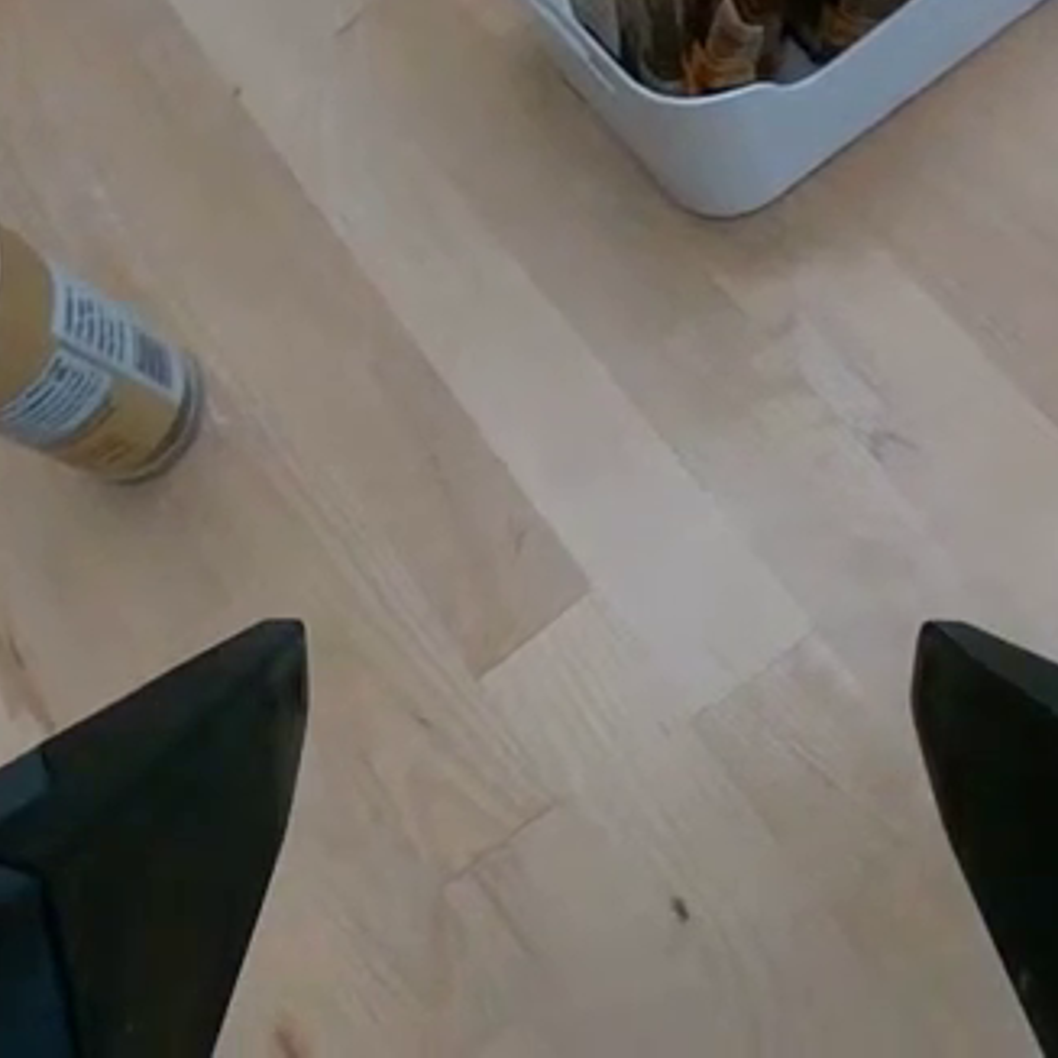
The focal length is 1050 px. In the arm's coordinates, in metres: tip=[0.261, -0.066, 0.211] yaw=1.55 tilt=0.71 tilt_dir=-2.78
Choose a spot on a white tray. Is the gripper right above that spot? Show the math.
White tray: at (726, 147)
Going straight down, the gripper lands at: (778, 749)
Offset right in the picture ≈ 0.000 m
Offset up in the picture ≈ 0.169 m
Picture right, in the arm's axes = (cos(yaw), sin(yaw)) = (cos(1.55), sin(1.55)) = (0.021, 1.000)
Picture up, in the arm's axes = (-sin(yaw), cos(yaw)) = (-1.000, 0.021)
Move = offset right * picture right + offset up * picture up = 0.000 * (0.021, 1.000) + 0.169 * (-1.000, 0.021) = (-0.169, 0.004) m
Goal = tip + move = (0.261, -0.066) + (-0.169, 0.004) = (0.092, -0.062) m
Distance to move = sqrt((-0.169)^2 + 0.004^2) = 0.169 m
Lined up (within 0.02 m)? 0.169 >= 0.02, so no
